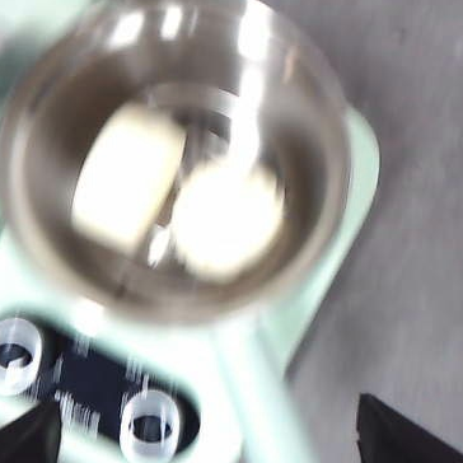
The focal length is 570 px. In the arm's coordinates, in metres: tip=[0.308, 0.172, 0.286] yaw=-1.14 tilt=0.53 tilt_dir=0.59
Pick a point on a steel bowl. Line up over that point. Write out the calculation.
Steel bowl: at (46, 146)
Spot straight below the gripper: (236, 390)
Gap right in the image ≈ -0.083 m
Gap up in the image ≈ 0.104 m
Image right, in the arm's axes = (cos(yaw), sin(yaw)) = (cos(-1.14), sin(-1.14)) = (0.418, -0.909)
Image up, in the arm's axes = (-sin(yaw), cos(yaw)) = (0.909, 0.418)
Move = gap right * image right + gap up * image up = -0.083 * (0.418, -0.909) + 0.104 * (0.909, 0.418) = (0.060, 0.119) m
Goal = tip + move = (0.308, 0.172) + (0.060, 0.119) = (0.368, 0.291) m
Length of the move = sqrt(0.060^2 + 0.119^2) = 0.133 m
Lined up before the move (within 0.02 m)? 0.133 >= 0.02, so no
